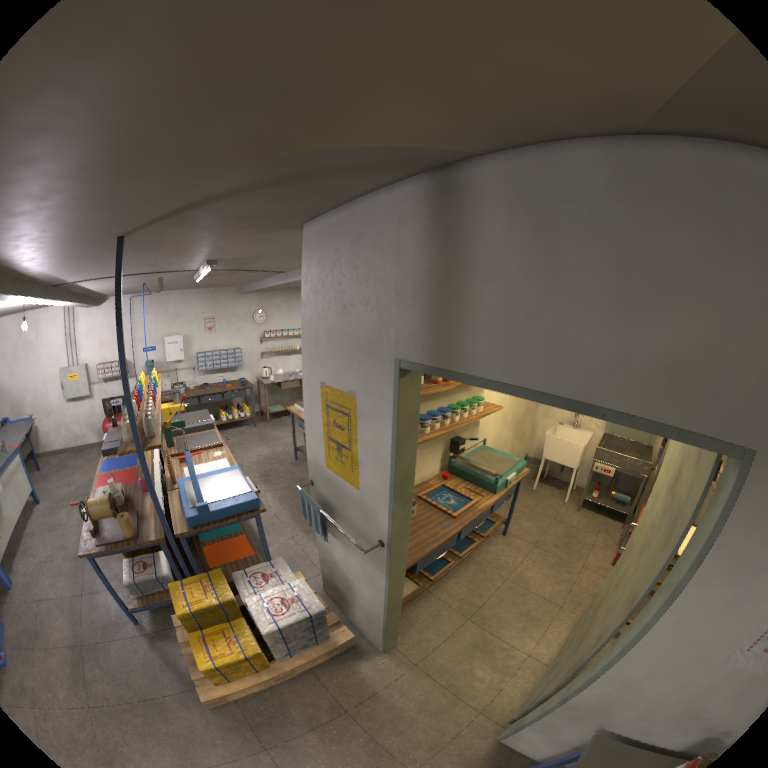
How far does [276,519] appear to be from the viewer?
3017 mm

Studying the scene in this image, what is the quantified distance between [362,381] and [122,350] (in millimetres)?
1324

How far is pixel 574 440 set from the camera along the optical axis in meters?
3.505

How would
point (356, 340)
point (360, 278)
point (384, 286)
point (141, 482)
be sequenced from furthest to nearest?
point (141, 482) > point (356, 340) > point (360, 278) > point (384, 286)

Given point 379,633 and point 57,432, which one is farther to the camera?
point 57,432

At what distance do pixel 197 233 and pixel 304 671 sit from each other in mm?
2863

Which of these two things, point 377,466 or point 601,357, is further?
point 377,466

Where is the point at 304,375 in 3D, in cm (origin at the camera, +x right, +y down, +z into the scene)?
(-43.9, -4.7, 163.0)

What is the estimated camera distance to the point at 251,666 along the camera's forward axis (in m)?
1.145

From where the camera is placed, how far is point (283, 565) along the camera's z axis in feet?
6.038

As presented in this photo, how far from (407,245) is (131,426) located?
5.561 ft

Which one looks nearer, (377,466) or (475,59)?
(475,59)

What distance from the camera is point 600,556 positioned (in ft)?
7.348

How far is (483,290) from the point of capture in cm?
74.8

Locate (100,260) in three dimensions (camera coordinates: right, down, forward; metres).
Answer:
(-2.025, -0.882, 1.350)

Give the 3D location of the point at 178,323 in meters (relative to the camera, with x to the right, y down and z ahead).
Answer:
(-3.820, -1.125, 4.650)

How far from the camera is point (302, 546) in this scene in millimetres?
2652

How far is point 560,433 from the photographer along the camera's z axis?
3664 mm

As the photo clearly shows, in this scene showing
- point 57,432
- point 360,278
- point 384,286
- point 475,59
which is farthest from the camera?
point 57,432

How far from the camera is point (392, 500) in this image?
118.1 cm

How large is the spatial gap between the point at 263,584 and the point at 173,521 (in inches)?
30.75

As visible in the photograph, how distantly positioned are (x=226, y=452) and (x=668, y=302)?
3300mm

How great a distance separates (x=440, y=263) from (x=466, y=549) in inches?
97.43
